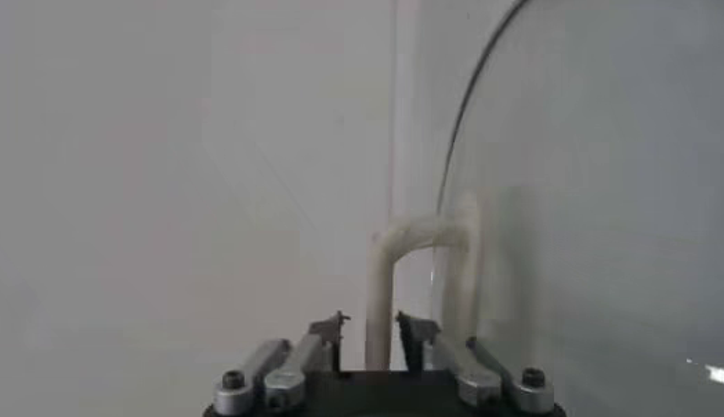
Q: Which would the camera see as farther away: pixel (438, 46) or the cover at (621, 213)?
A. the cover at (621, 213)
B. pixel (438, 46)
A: B
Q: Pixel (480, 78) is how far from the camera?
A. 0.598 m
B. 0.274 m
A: B
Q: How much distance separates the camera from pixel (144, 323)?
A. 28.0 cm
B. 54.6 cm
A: B
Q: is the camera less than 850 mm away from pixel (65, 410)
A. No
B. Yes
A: B
